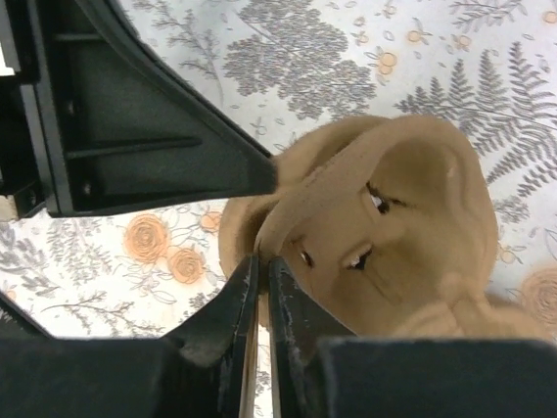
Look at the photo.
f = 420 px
Measure the straight-line distance from pixel (63, 350) to pixel (447, 185). Report lengths in centimeters. Roughly is fine.

17

What's the depth of pixel (294, 162) in this frame? Report lengths in centimeters. Roughly is fine.

18

How far does the camera sit from pixel (180, 211)? Report lengths in centimeters. Roughly is fine.

33

Depth check: is pixel (447, 185) in front of pixel (63, 350) from the camera's point of view?

no

how far pixel (425, 202) from pixel (294, 162)
Report lengths in centimeters. Roughly is fine.

6

I wonder if pixel (425, 202) is further away from the camera than pixel (65, 77).

yes

What's the depth to pixel (379, 66)? Report lengths in centimeters. Roughly is fine.

31

Calculate the distance from pixel (180, 211) to pixel (65, 77). Report lengths in centimeters. Roughly is fine.

19

